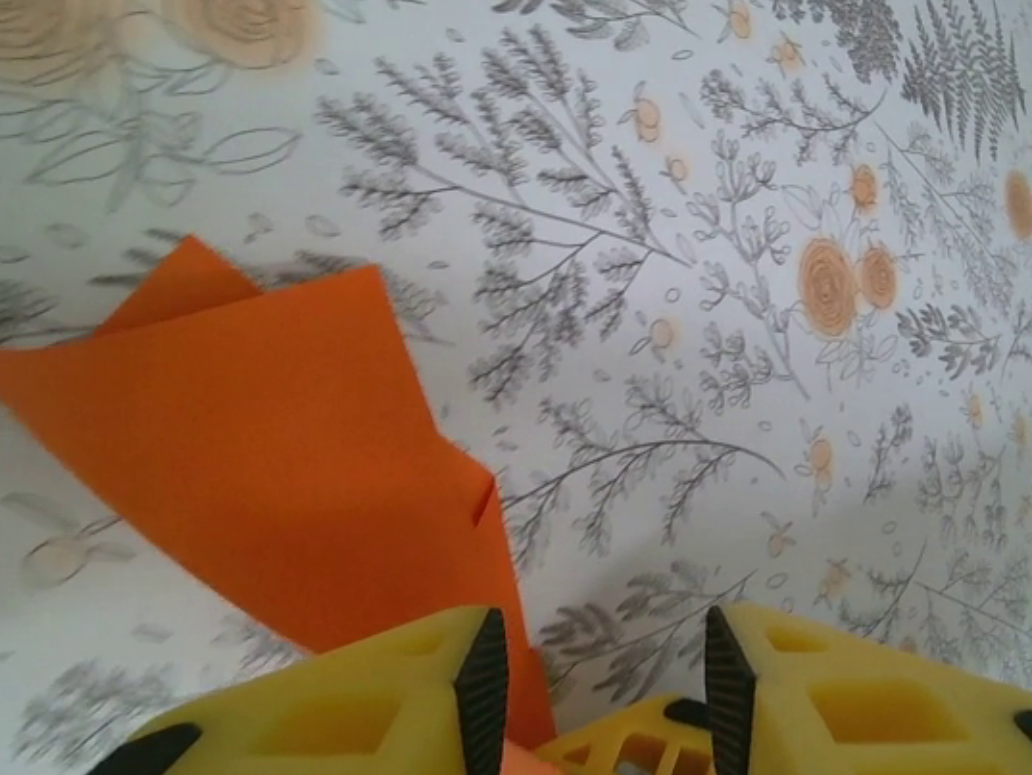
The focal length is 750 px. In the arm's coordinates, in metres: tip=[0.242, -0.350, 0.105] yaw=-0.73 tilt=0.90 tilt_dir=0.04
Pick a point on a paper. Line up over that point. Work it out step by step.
Paper: at (260, 458)
Going straight down, the gripper lands at: (328, 564)
Offset right in the image ≈ -0.015 m
Offset up in the image ≈ 0.023 m
Image right, in the arm's axes = (cos(yaw), sin(yaw)) = (cos(-0.73), sin(-0.73)) = (0.745, -0.667)
Image up, in the arm's axes = (-sin(yaw), cos(yaw)) = (0.667, 0.745)
Move = offset right × image right + offset up × image up = -0.015 × (0.745, -0.667) + 0.023 × (0.667, 0.745) = (0.004, 0.027) m
Goal = tip + move = (0.242, -0.350) + (0.004, 0.027) = (0.246, -0.323) m
Distance to move = √(0.004² + 0.027²) = 0.027 m
Already lined up (within 0.02 m)? 0.027 ≥ 0.02, so no
